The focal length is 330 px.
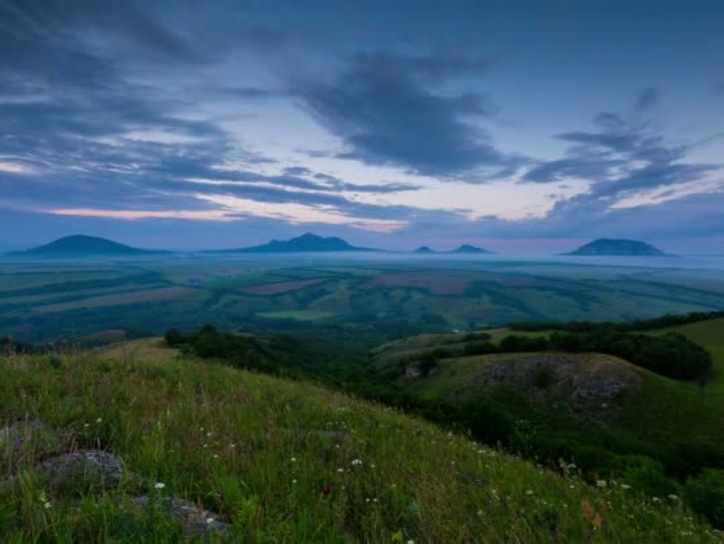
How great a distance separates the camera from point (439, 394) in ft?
180

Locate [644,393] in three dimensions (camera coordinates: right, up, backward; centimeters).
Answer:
(3536, -1534, -4263)

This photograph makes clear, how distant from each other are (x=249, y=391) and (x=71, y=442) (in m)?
4.68

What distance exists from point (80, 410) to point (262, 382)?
6250 millimetres

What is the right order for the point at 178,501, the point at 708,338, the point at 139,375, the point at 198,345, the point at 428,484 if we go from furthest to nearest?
1. the point at 708,338
2. the point at 198,345
3. the point at 139,375
4. the point at 428,484
5. the point at 178,501

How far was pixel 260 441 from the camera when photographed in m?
5.50

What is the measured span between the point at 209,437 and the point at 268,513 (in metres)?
2.26

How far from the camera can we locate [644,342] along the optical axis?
6387 cm

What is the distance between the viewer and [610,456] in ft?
87.2

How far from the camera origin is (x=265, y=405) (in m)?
7.80

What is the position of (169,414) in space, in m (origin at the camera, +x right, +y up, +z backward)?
(-3.40, -2.52, -5.77)

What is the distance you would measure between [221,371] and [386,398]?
2601 cm

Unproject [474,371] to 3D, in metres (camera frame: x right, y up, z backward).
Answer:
(19.29, -17.40, -57.92)

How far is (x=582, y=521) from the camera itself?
160 inches

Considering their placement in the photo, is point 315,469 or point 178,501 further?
point 315,469

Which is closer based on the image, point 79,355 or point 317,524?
point 317,524

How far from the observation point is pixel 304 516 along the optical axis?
3.32m

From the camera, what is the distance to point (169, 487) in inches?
148

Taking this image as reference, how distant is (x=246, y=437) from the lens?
5.52 meters

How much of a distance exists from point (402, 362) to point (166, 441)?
7236 cm

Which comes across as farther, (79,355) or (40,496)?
(79,355)

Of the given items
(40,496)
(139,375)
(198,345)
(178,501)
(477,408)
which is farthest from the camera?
(198,345)

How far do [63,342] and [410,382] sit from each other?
61.6 meters
